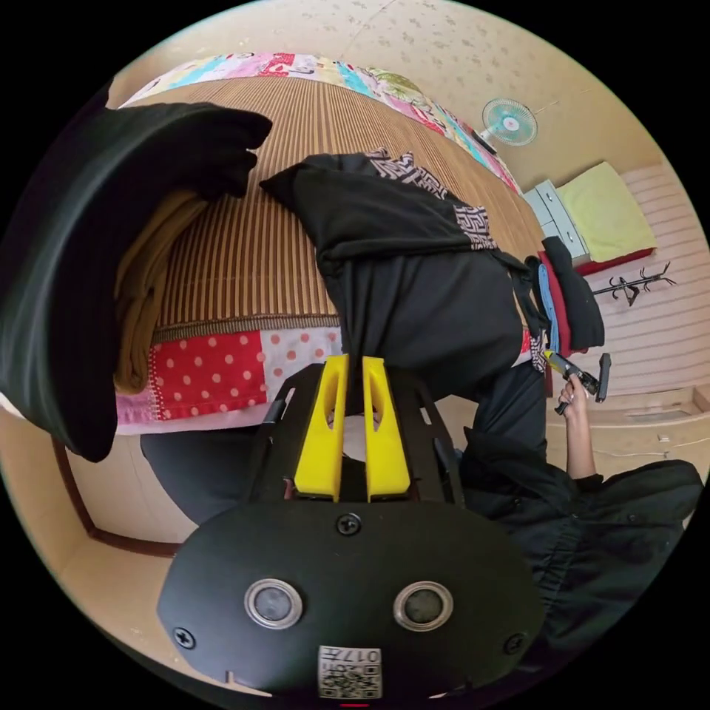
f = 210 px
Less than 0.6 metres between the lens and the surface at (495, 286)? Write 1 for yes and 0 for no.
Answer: 1
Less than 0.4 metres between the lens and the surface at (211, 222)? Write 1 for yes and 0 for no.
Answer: 1
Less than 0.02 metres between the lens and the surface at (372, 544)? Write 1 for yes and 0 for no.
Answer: 0
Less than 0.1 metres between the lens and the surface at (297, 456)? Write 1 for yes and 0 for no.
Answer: 1
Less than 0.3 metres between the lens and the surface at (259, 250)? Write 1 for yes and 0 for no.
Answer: 1
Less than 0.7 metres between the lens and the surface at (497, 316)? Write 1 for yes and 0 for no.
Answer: 1
